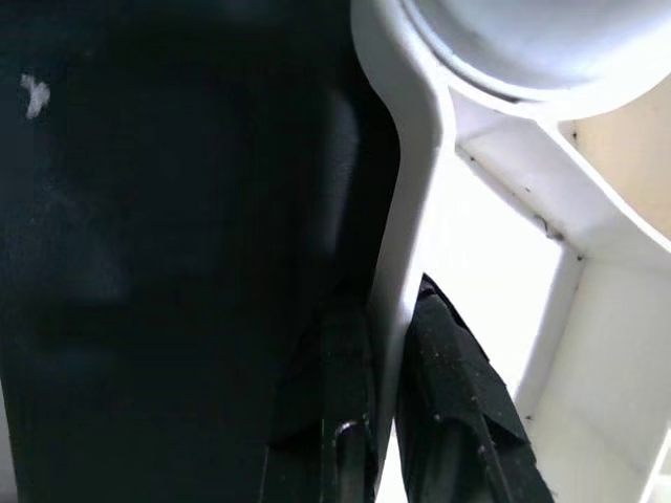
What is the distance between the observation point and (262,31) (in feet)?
0.313

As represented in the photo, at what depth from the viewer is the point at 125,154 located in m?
0.092

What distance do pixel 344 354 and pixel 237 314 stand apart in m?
0.044

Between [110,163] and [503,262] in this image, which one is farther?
[503,262]

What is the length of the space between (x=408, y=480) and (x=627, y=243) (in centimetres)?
10.5

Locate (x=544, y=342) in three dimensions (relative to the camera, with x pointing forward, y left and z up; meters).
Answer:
(0.159, -0.078, -0.035)

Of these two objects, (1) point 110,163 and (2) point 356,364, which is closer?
(2) point 356,364

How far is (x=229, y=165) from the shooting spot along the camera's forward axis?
0.098 meters

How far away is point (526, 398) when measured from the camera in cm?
16.1

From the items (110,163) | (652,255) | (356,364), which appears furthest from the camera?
(652,255)

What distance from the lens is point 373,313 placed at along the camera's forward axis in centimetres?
8.1

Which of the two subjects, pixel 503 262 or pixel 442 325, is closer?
pixel 442 325

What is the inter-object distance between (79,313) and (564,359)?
16.0 centimetres

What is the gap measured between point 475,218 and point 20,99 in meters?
0.117

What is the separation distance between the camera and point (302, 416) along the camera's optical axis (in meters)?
0.062

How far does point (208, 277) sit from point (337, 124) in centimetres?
4.8

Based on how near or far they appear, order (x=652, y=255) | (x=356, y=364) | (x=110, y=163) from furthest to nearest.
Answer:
(x=652, y=255) → (x=110, y=163) → (x=356, y=364)

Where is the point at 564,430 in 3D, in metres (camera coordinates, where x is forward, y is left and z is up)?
(0.156, -0.084, -0.067)

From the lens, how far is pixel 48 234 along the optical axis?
0.091 m

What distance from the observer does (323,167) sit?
0.103 m

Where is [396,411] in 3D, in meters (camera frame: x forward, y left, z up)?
(0.076, -0.011, -0.029)

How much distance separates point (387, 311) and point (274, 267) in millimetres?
38

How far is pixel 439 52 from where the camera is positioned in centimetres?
7.4
